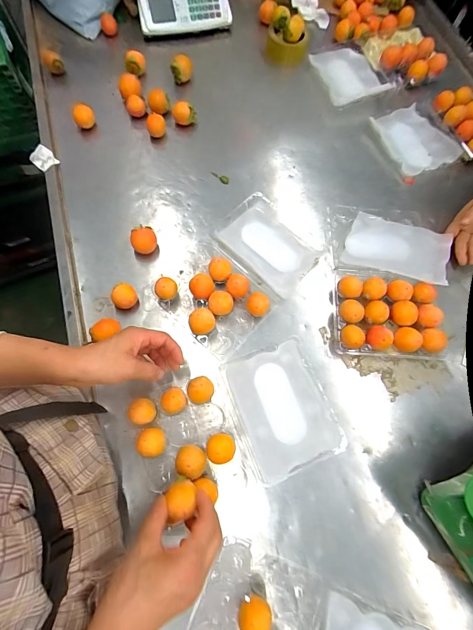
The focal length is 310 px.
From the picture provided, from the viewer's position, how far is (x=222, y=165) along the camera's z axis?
2.149 feet

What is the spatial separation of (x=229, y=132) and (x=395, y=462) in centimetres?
72.6

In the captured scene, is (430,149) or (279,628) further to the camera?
(430,149)

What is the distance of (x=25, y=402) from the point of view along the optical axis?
368 mm

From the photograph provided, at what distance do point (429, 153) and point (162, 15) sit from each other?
0.713 meters

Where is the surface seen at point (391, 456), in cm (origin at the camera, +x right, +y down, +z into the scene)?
(24.9, 22.7, 49.3)

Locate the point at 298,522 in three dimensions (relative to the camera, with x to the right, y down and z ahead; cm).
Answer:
(9.3, 31.0, 45.8)

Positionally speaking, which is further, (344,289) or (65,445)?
(344,289)

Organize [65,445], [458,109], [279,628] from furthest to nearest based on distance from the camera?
[458,109], [279,628], [65,445]

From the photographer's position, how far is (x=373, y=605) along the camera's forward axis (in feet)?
1.324

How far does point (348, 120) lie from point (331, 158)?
122 millimetres

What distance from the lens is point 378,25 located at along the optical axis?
779 millimetres

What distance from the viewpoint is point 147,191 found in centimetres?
62.2

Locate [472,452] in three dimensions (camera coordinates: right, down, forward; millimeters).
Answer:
(388, 226, 504)

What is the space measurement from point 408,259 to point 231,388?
410 millimetres

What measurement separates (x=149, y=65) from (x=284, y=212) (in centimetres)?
53.6

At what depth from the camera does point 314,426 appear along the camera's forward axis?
485 mm

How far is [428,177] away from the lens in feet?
2.229

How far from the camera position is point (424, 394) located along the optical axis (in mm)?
522

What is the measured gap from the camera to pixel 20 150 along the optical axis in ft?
2.759

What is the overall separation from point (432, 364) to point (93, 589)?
0.575m

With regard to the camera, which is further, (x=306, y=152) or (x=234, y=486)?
(x=306, y=152)

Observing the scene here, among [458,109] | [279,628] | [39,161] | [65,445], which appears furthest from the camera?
[458,109]
